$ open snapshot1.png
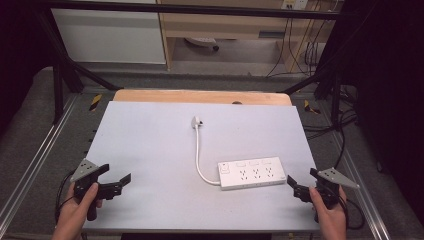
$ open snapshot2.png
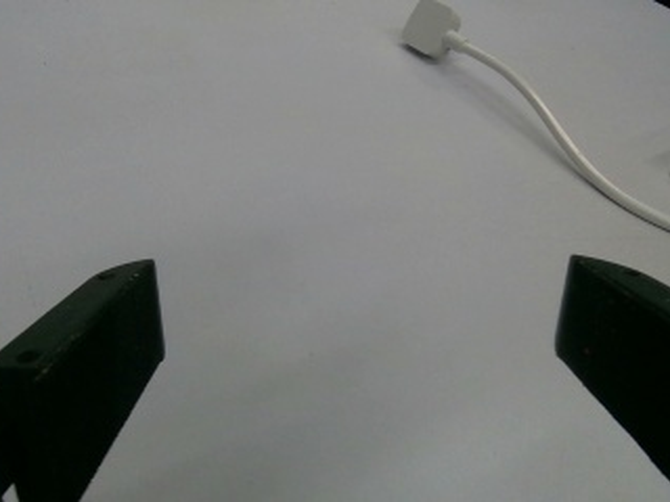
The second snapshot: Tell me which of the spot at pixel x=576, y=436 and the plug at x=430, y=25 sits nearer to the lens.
The spot at pixel x=576, y=436
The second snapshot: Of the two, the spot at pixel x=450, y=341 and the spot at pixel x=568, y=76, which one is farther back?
The spot at pixel x=568, y=76
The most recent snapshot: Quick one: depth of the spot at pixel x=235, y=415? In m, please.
Approximately 0.144 m
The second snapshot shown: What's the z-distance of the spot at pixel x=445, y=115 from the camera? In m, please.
Approximately 0.301 m
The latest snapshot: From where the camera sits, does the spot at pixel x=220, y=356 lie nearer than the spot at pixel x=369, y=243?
Yes
